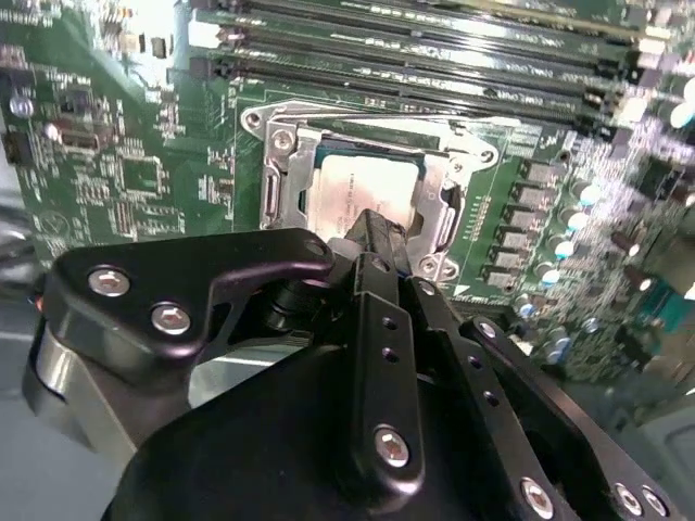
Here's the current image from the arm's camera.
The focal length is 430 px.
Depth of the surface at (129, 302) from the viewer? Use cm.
6.9
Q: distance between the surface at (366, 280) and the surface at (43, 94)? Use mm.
148
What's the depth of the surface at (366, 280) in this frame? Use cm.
11.0
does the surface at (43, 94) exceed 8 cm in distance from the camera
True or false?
true
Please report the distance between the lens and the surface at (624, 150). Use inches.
6.9
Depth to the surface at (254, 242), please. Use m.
0.101
